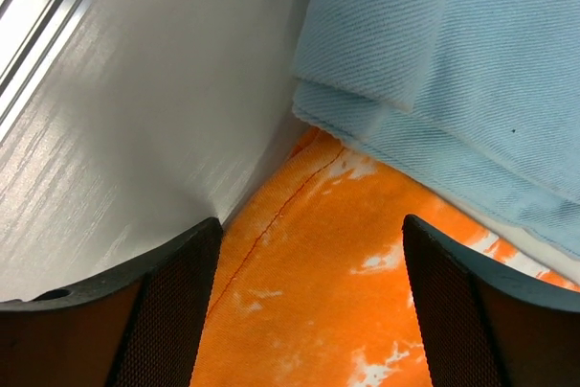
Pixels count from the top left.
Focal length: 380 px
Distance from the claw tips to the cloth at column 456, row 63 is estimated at 8.3 cm.
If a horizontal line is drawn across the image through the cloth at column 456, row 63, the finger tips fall below it.
